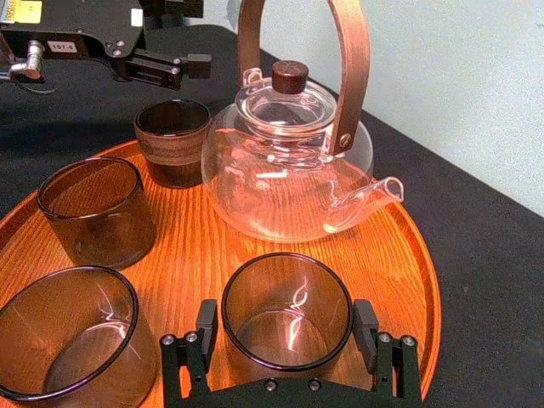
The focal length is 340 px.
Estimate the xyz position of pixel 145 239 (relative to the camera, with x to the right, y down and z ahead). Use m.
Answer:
(-0.098, 0.023, 0.256)

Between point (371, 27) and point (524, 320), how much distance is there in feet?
1.169

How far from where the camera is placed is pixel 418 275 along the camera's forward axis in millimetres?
251

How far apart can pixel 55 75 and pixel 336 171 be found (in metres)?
0.510

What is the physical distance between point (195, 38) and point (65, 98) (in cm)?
31.2

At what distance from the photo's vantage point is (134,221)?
23.6 cm

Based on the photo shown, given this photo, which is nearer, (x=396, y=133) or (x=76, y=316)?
(x=76, y=316)

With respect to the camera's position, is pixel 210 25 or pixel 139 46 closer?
pixel 139 46

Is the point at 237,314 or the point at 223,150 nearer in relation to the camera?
the point at 237,314

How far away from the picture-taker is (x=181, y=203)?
0.306m

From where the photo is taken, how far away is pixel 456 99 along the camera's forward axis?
351 millimetres

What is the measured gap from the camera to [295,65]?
9.30 inches

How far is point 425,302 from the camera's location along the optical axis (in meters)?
0.233

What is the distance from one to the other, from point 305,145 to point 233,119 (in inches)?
2.63

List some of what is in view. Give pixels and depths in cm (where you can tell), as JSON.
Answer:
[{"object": "glass", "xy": [286, 318]}, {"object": "tray", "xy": [399, 263], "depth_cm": 26.1}, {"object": "teapot", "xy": [284, 161], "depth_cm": 23.2}]

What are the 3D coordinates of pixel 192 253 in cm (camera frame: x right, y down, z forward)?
(-6.4, 3.5, 26.4)

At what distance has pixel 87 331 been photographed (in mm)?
212

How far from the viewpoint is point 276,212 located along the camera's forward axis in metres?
0.245
